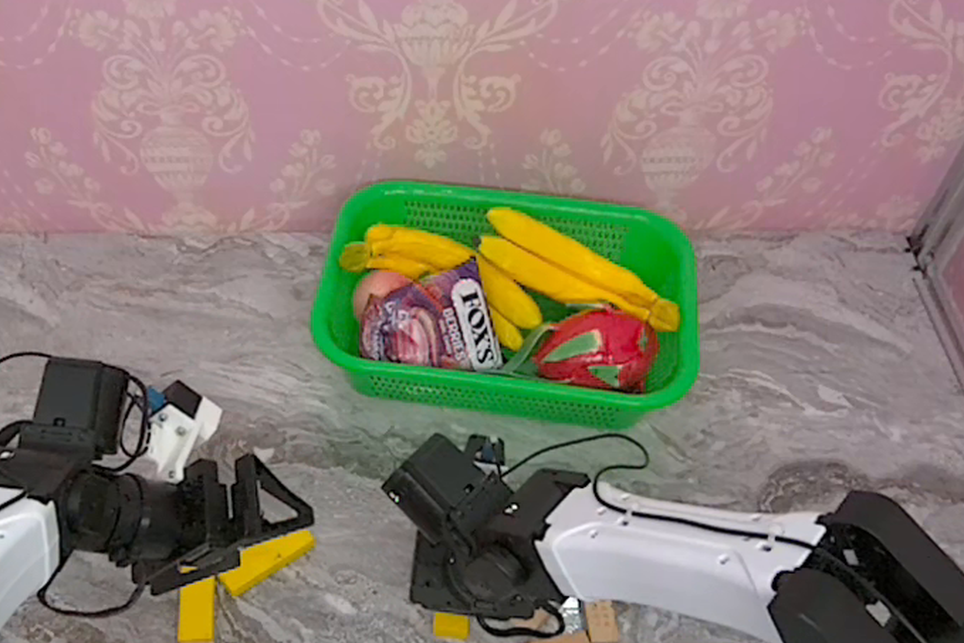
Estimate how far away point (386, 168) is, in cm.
117.3
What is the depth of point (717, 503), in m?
1.018
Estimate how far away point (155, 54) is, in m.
1.065
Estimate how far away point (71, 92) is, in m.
1.109
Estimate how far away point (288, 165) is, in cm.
117.6
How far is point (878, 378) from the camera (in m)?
1.115
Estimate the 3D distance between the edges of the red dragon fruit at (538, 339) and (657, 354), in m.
0.114
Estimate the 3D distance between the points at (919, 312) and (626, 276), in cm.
34.7
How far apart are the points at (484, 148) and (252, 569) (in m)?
0.518
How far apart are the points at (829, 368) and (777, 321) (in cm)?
7.6
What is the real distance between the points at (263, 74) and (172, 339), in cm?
29.9
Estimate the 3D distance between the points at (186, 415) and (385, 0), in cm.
46.2
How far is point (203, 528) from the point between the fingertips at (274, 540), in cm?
10.8
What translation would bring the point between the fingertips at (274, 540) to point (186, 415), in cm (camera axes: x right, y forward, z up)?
-6.6, -2.6, 10.1
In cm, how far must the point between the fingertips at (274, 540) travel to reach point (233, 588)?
13.8
